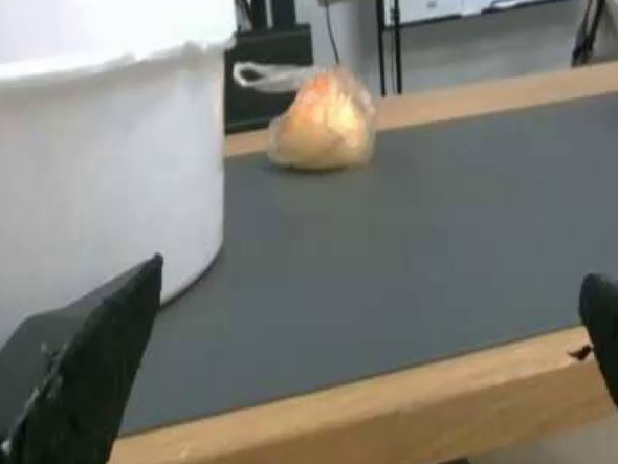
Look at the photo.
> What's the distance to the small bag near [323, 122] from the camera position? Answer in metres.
Looks like 0.423 m.
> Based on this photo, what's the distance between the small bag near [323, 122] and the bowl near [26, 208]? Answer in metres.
Somewhere around 0.261 m.
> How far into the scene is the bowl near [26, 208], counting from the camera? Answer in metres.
I'd estimate 0.200 m.
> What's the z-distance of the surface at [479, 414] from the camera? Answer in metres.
About 0.181 m from the camera.
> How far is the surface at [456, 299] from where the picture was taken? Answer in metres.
Somewhere near 0.229 m.
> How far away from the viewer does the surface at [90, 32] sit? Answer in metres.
Depth: 0.748 m.
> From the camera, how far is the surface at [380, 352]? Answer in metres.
I'd estimate 0.201 m.
